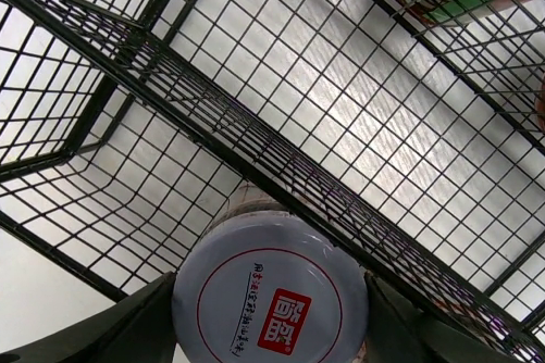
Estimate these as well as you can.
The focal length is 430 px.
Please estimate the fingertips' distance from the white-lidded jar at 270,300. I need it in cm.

2.7 cm

